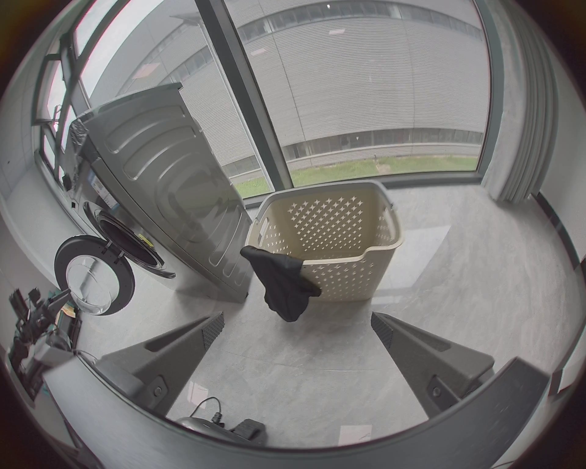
The estimated depth of the point at column 205, row 292 from the camera is 62.2 cm.
The point at column 259, row 371 has a depth from the camera of 46.0 cm.
The real-world distance between the point at column 259, row 371 and the point at column 324, row 141 is approximately 115.6 cm.
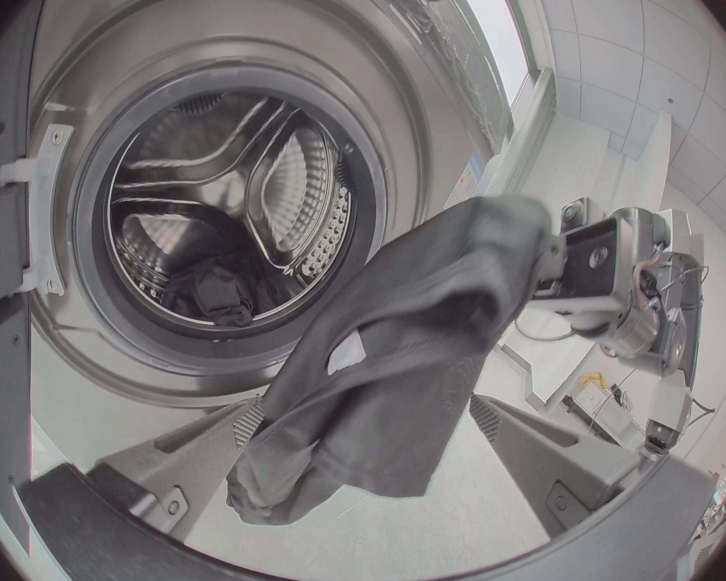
The estimated depth of the point at column 329, row 118 from the camera is 16.0 cm.
The point at column 346, row 235 has a depth from the camera of 32.9 cm.
The real-world distance between the point at column 515, row 154 and the point at column 346, row 235 is approximately 213.9 cm.
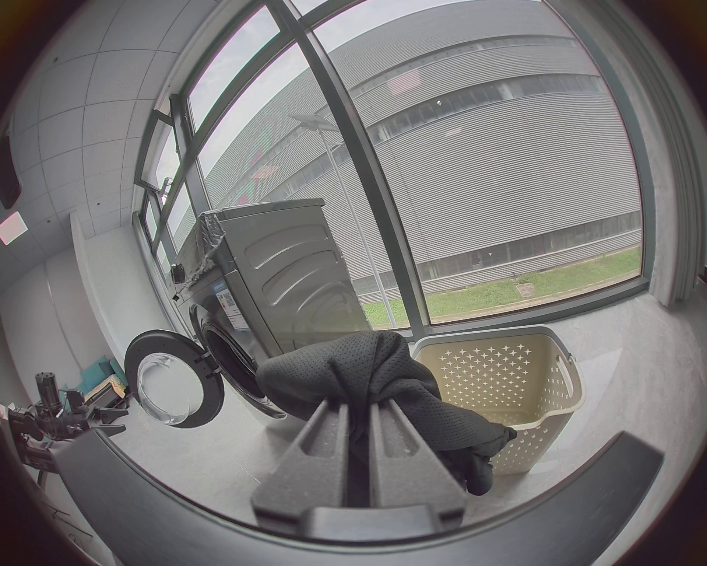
The estimated depth of the point at column 246, row 384 from the camera is 61.6 cm.
The point at column 306, row 174 has a depth from the camera of 97.0 cm.
The real-world distance between the point at column 306, row 174 and the point at column 246, row 384 is approximately 106.7 cm.
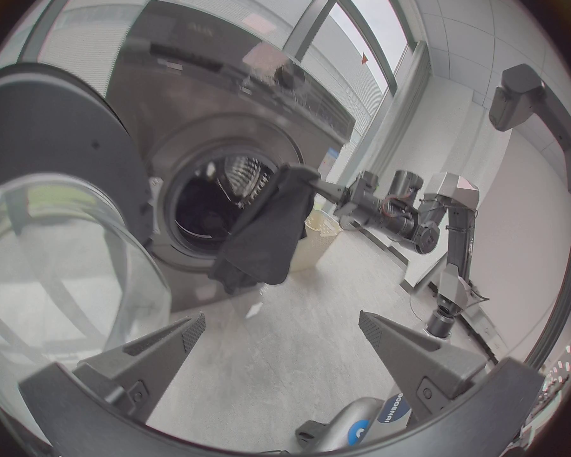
The estimated depth of the point at column 347, row 157 from the camera is 197.8 cm.
The point at column 399, row 276 has a depth from the camera of 180.1 cm.
The real-world distance between the point at column 282, row 349 and the point at column 347, row 157 is approximately 214.4 cm.
